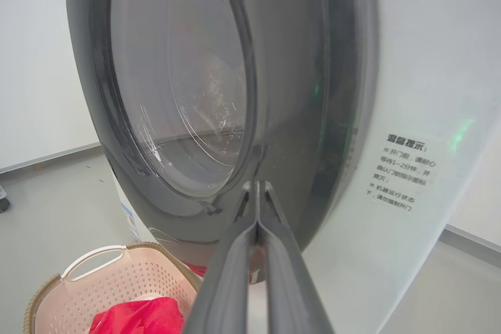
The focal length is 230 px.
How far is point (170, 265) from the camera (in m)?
0.341
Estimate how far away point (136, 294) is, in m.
0.394
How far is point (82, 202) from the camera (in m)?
0.726
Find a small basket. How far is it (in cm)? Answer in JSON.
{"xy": [144, 275], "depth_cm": 38.9}
